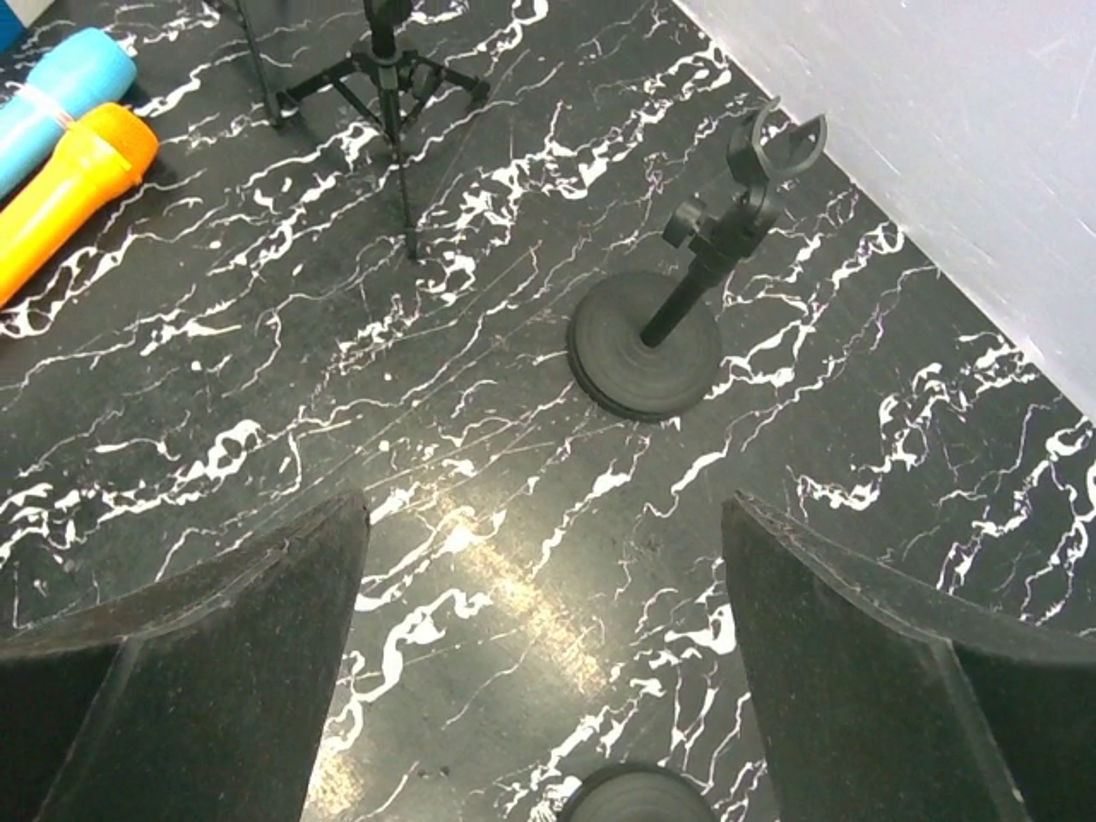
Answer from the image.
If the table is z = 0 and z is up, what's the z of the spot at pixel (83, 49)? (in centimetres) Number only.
4.1
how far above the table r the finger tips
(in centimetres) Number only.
30.7
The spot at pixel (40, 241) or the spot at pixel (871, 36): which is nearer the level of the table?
spot at pixel (40, 241)
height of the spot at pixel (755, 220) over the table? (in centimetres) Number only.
18.6
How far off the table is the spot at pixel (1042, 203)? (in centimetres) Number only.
9.4
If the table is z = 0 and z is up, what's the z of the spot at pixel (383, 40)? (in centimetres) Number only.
11.1
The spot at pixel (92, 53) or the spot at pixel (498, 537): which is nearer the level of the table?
spot at pixel (498, 537)
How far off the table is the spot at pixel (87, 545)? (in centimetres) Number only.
0.0
